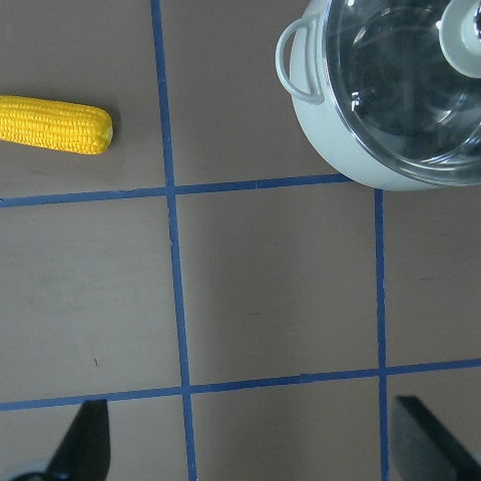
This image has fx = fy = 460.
Direction to move the gripper sideways, away from the corn: right.
The lid, as compared with the corn, is found further to the right in the image.
